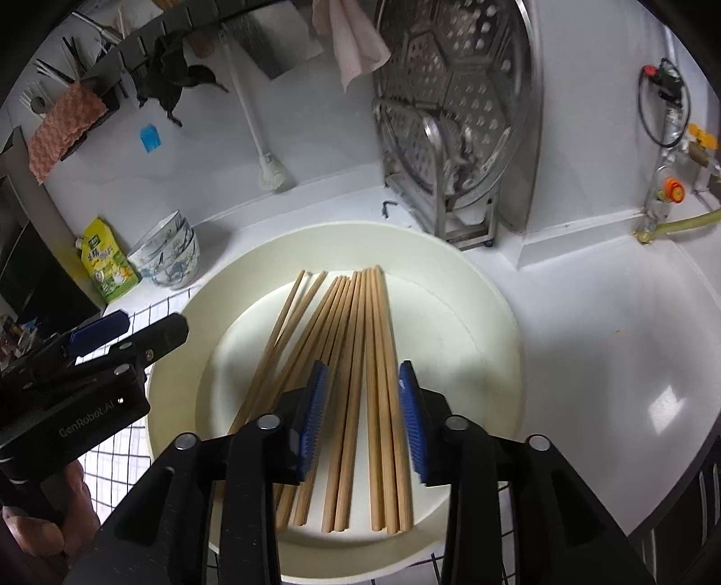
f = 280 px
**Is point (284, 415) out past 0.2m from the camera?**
nope

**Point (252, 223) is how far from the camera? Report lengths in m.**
about 0.463m

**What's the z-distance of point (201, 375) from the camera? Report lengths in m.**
about 0.244m

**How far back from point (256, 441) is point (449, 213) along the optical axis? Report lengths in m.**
about 0.203m

